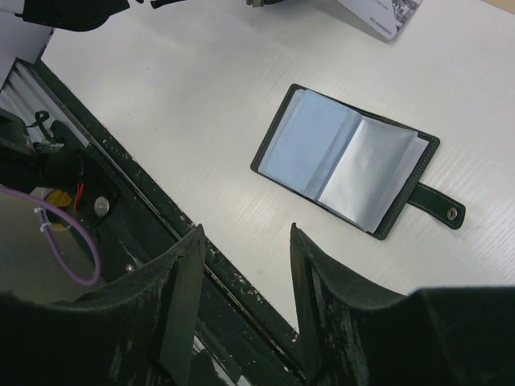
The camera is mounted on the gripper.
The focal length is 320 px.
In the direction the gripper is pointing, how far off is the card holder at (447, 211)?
72 millimetres

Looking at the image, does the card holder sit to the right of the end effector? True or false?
true

